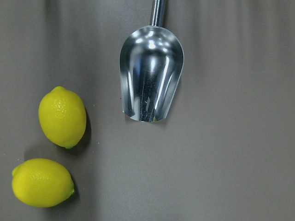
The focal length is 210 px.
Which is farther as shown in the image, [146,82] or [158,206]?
[158,206]

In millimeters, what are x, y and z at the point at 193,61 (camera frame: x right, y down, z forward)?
(78, -84, 365)

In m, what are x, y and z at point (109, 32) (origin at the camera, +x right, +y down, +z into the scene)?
(-0.065, -0.131, 0.358)

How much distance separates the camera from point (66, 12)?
35.4 cm

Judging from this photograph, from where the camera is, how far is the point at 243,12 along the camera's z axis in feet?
1.200

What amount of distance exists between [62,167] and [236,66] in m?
0.333

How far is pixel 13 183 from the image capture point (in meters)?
0.307

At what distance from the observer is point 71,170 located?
0.362 meters

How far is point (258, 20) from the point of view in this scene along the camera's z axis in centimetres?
36.7

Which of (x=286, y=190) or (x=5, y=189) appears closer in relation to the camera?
(x=5, y=189)

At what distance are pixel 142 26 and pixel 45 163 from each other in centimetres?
26.8

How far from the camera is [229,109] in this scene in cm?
37.1

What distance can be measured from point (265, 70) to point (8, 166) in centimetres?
47.0

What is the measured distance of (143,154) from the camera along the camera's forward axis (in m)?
0.367

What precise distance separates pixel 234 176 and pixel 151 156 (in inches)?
5.94

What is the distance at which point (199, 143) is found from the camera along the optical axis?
371mm
